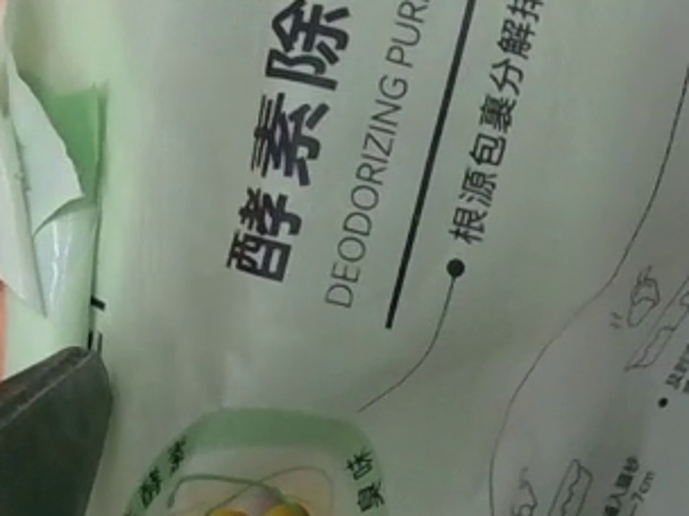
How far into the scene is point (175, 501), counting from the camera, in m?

Roughly 0.144 m from the viewpoint.

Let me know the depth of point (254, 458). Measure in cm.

The depth is 14.5 cm.

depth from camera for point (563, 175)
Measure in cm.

I'd say 14.2 cm.

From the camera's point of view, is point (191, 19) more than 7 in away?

no

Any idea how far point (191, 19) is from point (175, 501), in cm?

The distance is about 6.8 cm.

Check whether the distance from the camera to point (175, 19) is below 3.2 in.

no

